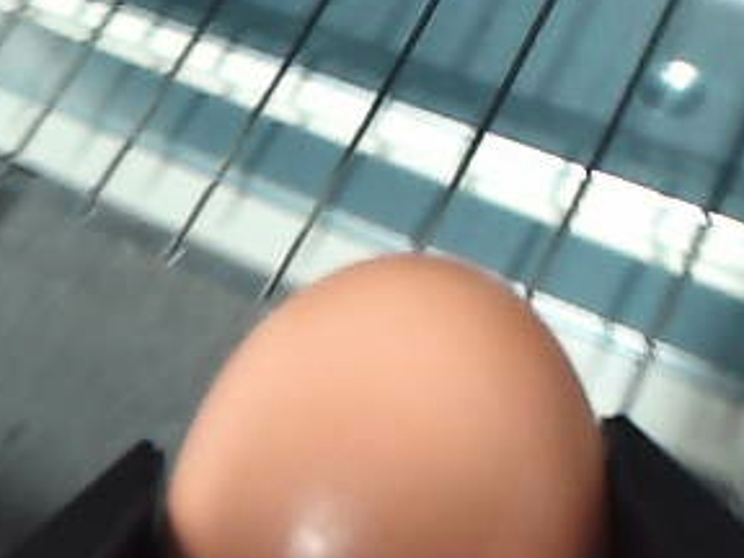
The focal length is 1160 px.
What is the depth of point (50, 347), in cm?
31.6
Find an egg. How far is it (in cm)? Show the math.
Location: (386, 512)
Opposite edges: (166, 533), (603, 533)
Apparent size = 603 - 166 = 437 px
Actual size: about 3.8 cm
Distance = focal length * actual size / apparent size = 1160 * 3.8 / 437 = 10.1 cm
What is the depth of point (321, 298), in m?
0.111
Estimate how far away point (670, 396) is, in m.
0.272
